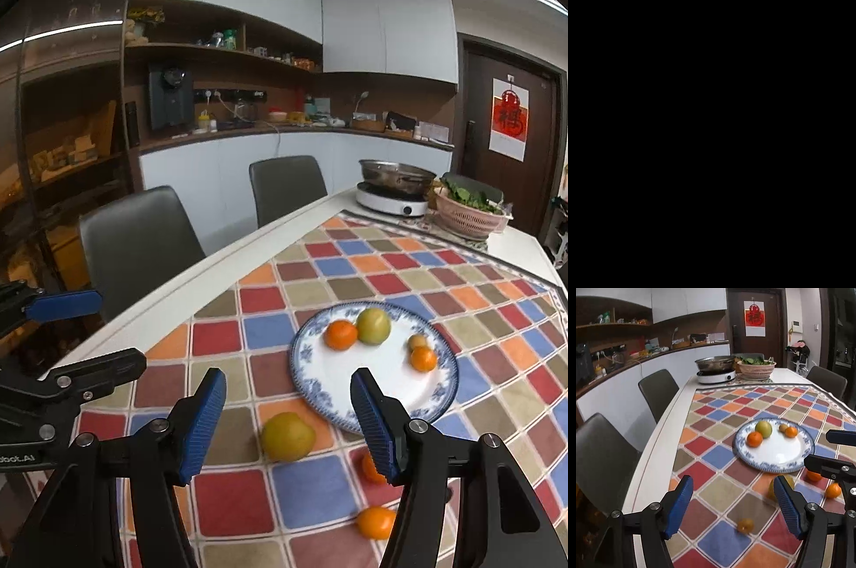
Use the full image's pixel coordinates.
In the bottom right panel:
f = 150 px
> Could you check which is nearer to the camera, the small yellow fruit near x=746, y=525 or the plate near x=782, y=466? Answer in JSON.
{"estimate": "small yellow fruit"}
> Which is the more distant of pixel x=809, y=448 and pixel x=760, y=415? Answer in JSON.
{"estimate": "pixel x=760, y=415"}
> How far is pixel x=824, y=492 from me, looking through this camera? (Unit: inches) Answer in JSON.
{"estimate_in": 8.5}
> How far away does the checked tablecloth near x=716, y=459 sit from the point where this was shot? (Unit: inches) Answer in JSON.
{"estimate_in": 13.8}
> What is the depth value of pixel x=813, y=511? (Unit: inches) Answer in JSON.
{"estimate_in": 2.3}
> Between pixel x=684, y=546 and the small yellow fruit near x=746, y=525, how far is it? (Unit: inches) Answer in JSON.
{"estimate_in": 4.5}
